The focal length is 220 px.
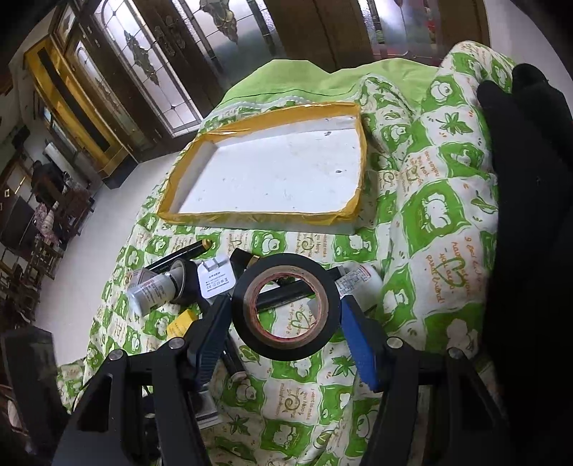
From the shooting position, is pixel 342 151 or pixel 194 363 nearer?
pixel 194 363

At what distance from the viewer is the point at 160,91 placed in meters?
1.224

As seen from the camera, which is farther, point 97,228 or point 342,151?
point 97,228

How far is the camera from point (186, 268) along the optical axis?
234 millimetres

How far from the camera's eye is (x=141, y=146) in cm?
193.9

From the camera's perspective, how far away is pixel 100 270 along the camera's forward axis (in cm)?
132.0

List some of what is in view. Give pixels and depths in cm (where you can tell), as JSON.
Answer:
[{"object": "white tray", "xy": [272, 176], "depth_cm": 29.8}, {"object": "black glove", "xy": [526, 179]}, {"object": "small white bottle", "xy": [360, 283], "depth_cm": 16.1}]

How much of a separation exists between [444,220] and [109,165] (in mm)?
3082

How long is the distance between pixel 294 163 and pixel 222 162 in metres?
0.146

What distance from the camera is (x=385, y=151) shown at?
0.811 feet

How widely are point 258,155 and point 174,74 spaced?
1.459m

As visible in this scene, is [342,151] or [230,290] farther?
[342,151]

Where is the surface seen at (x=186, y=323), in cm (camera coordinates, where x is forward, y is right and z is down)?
(19.4, -10.0, 8.3)

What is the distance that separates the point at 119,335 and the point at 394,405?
13.77 inches

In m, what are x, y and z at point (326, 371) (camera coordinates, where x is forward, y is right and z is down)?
(0.158, 0.034, 0.108)

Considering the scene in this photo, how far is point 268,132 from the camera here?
34.0 centimetres

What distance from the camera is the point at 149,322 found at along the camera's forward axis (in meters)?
0.235

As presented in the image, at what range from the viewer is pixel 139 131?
171.9 centimetres
